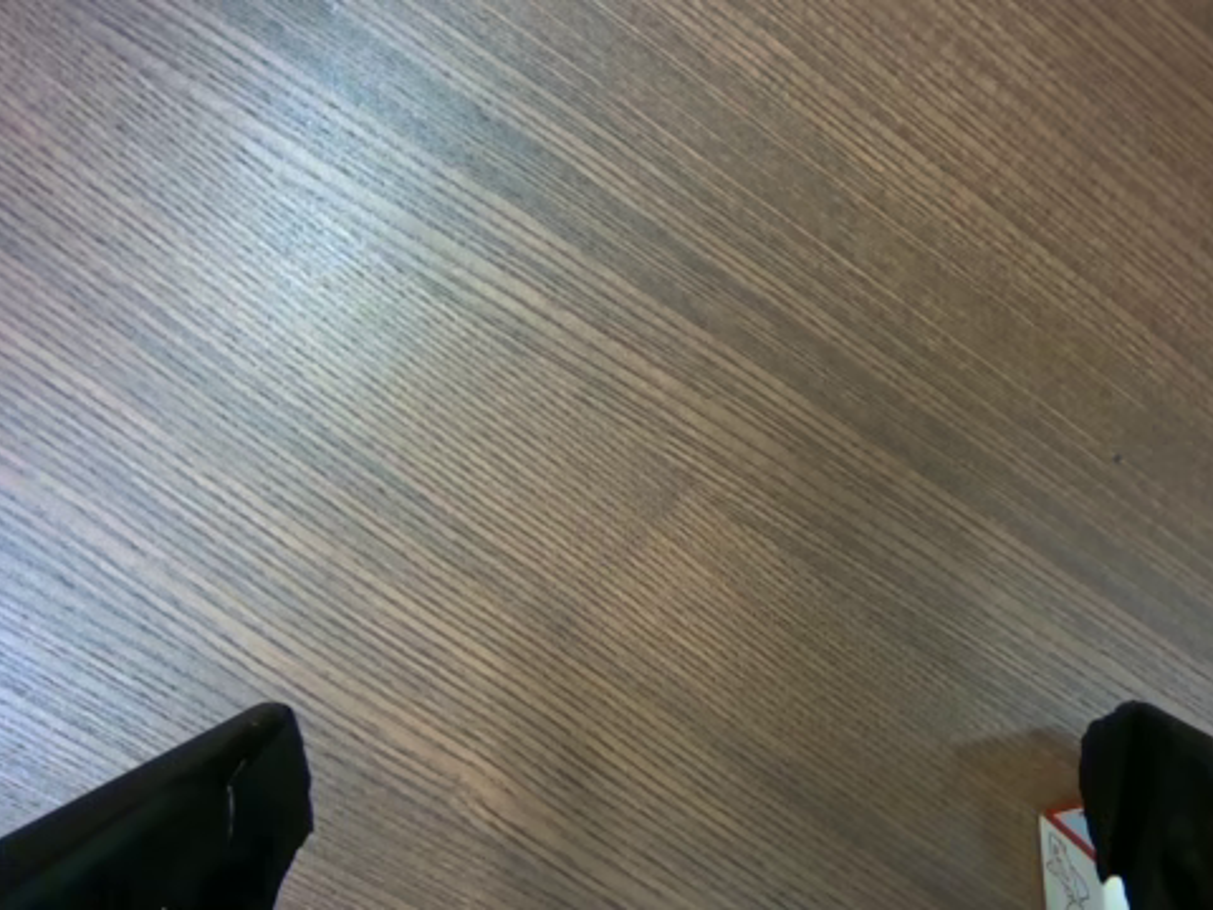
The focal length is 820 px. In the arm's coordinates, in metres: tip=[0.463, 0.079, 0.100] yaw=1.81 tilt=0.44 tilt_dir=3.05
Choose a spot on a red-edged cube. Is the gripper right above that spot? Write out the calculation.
Red-edged cube: at (1067, 863)
Going straight down, the gripper lands at: (640, 572)
Gap right in the picture ≈ 0.110 m
Gap up in the picture ≈ -0.077 m
Picture right, in the arm's axes = (cos(yaw), sin(yaw)) = (cos(1.81), sin(1.81)) = (-0.237, 0.972)
Picture up, in the arm's axes = (-sin(yaw), cos(yaw)) = (-0.972, -0.237)
Move = gap right × picture right + gap up × picture up = 0.110 × (-0.237, 0.972) + (-0.077) × (-0.972, -0.237) = (0.049, 0.125) m
Goal = tip + move = (0.463, 0.079) + (0.049, 0.125) = (0.512, 0.204) m
Length of the move = √(0.049² + 0.125²) = 0.134 m
Lined up (within 0.02 m)? 0.134 ≥ 0.02, so no
